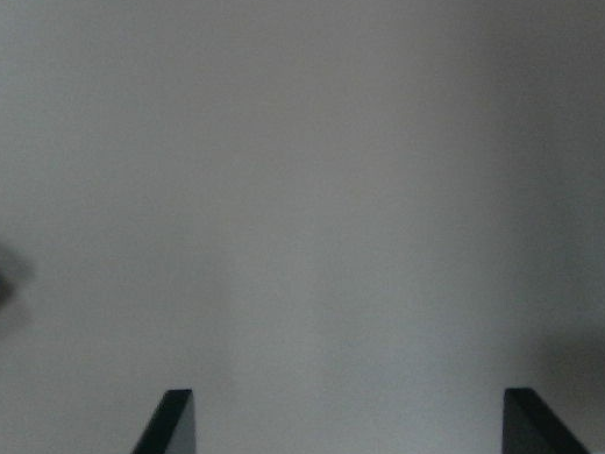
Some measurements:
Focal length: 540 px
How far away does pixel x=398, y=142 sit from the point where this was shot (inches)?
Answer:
10.8
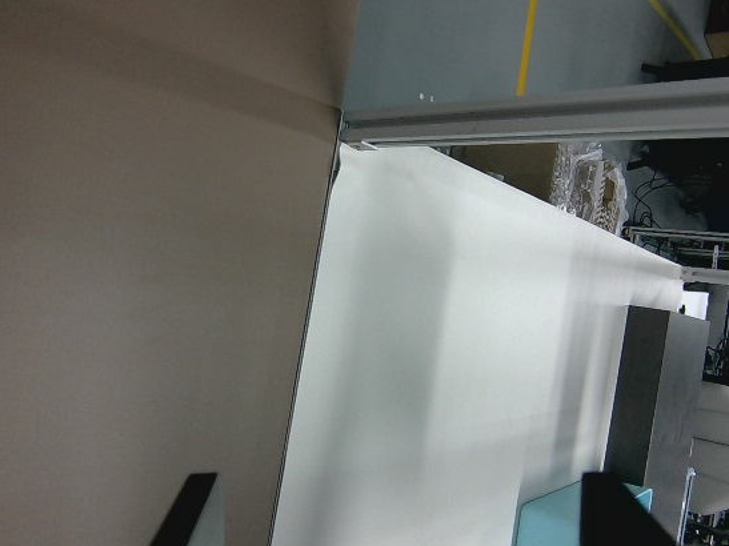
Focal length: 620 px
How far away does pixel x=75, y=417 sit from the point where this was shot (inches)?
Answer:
16.7
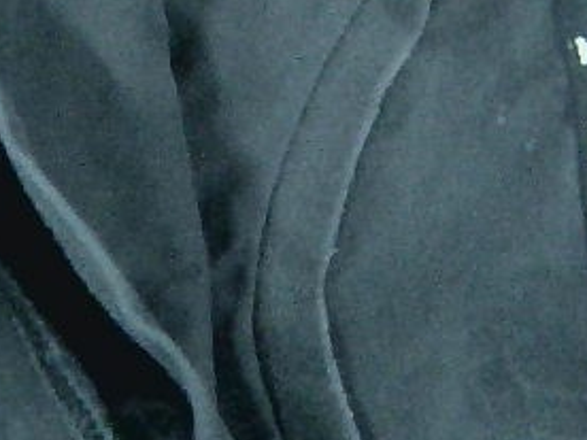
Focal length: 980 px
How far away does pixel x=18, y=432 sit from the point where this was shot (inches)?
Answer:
6.9
